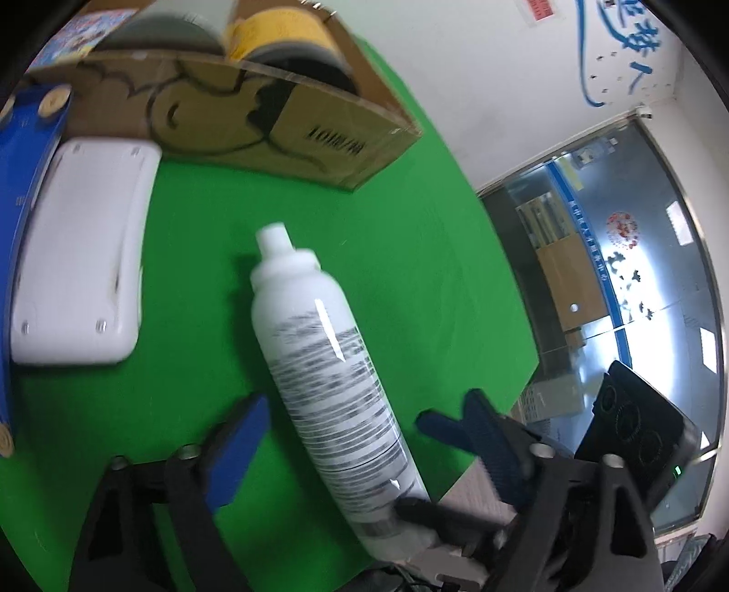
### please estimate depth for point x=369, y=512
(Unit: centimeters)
9.3 cm.

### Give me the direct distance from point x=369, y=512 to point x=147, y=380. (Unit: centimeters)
10.2 cm.

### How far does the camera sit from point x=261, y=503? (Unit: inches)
3.9 in.

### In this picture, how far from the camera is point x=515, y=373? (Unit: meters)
0.372 m.

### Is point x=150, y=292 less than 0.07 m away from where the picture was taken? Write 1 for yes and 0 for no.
0

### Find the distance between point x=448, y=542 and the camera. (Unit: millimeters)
74 mm.

